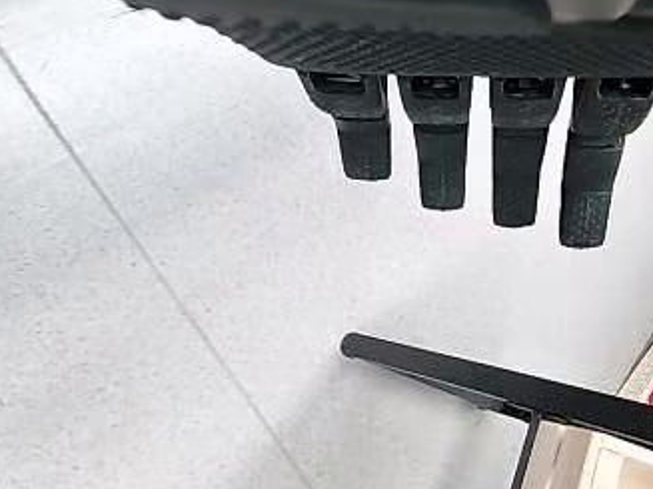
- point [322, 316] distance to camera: 0.767 meters
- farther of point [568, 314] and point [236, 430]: point [568, 314]
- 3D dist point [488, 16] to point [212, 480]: 0.714 meters
